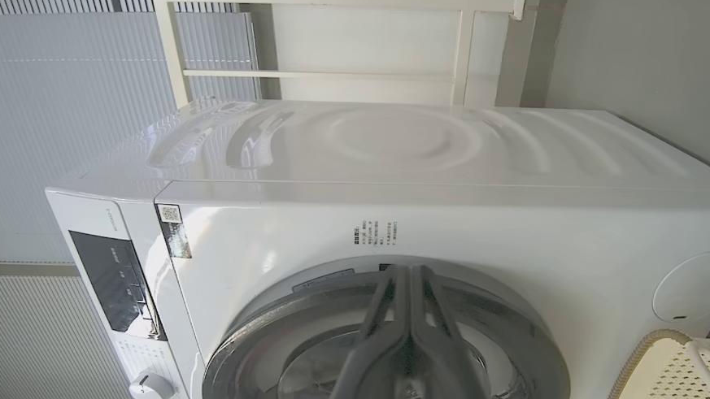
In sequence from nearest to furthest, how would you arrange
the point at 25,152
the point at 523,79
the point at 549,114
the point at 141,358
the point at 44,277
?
the point at 141,358 < the point at 549,114 < the point at 523,79 < the point at 25,152 < the point at 44,277

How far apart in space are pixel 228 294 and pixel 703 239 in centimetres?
52.8

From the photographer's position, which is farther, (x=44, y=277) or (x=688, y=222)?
(x=44, y=277)

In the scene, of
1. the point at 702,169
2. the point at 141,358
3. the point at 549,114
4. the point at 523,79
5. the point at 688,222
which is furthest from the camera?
the point at 523,79

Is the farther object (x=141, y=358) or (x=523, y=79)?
(x=523, y=79)

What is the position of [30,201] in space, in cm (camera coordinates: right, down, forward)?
(-112.1, 0.7, 146.1)

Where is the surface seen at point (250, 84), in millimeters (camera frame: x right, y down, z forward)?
(-295, -326, 1172)

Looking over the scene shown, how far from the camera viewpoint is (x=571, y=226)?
389mm

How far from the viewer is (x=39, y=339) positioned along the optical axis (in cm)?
181.0

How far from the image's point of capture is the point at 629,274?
16.15 inches

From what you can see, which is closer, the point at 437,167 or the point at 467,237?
the point at 467,237

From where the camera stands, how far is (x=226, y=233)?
422 millimetres

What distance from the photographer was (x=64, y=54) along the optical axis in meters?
1.205

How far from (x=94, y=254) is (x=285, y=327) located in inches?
8.89

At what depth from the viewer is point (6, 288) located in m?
1.673

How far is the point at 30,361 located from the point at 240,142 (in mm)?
2040

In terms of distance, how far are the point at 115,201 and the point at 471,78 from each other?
0.992 meters

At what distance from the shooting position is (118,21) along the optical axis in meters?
1.150

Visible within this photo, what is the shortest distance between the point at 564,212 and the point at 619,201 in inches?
2.57

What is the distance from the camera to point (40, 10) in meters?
1.153

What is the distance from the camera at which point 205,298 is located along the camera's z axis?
0.466 meters

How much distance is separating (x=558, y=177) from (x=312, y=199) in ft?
0.917

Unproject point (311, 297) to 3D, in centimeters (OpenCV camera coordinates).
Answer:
(-4.3, 9.8, 39.9)
